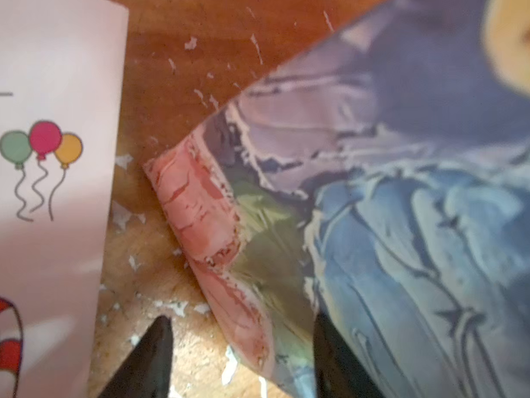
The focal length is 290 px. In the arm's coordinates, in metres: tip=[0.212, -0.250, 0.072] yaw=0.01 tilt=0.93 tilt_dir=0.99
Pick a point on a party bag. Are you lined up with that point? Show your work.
Party bag: at (345, 220)
Going straight down, the gripper lands at: (171, 304)
Gap right in the picture ≈ 0.003 m
Gap up in the picture ≈ 0.031 m
Picture right, in the arm's axes = (cos(yaw), sin(yaw)) = (cos(0.01), sin(0.01)) = (1.000, 0.010)
Picture up, in the arm's axes = (-sin(yaw), cos(yaw)) = (-0.010, 1.000)
Move = gap right × picture right + gap up × picture up = 0.003 × (1.000, 0.010) + 0.031 × (-0.010, 1.000) = (0.003, 0.031) m
Goal = tip + move = (0.212, -0.250) + (0.003, 0.031) = (0.215, -0.219) m
Length of the move = √(0.003² + 0.031²) = 0.031 m
Lined up (within 0.02 m)? 0.031 ≥ 0.02, so no
